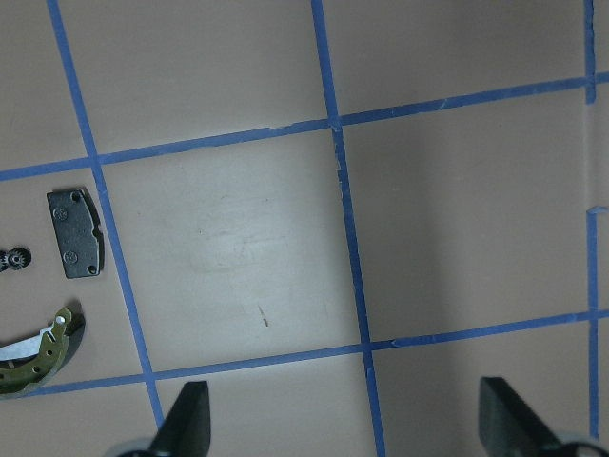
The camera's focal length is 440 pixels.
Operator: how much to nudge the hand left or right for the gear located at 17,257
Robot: Left 0.310 meters.
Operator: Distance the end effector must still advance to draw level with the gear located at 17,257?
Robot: 0.288 meters.
